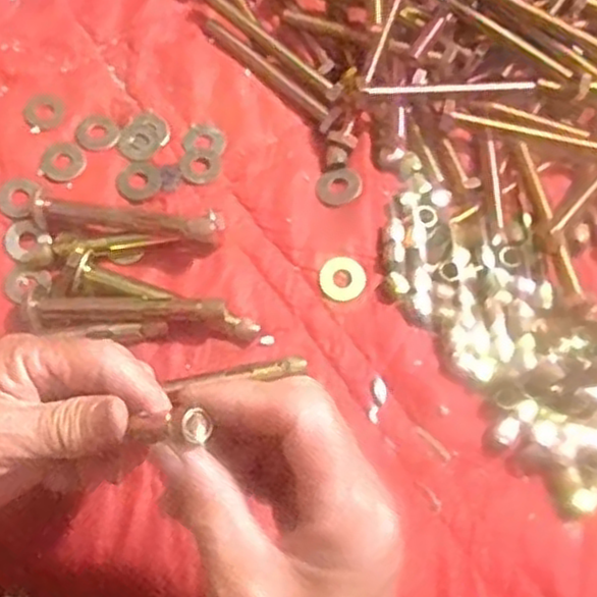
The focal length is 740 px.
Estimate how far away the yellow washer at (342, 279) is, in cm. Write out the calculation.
Endpoints: (317, 279), (367, 279)
Actual size ≈ 2.7 cm
Size in pixels = 367 − 317 = 50 px
Depth = focal length × actual size ÷ size in pixels = 740 × 2.7 ÷ 50 = 40.0 cm
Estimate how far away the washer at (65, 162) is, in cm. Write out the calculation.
Endpoints: (40, 162), (86, 162)
Actual size ≈ 2.6 cm
Size in pixels = 86 − 40 = 46 px
Depth = focal length × actual size ÷ size in pixels = 740 × 2.6 ÷ 46 = 41.8 cm
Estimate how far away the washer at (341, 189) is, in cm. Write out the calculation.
Endpoints: (315, 187), (362, 187)
Actual size ≈ 2.6 cm
Size in pixels = 362 − 315 = 47 px
Depth = focal length × actual size ÷ size in pixels = 740 × 2.6 ÷ 47 = 40.9 cm
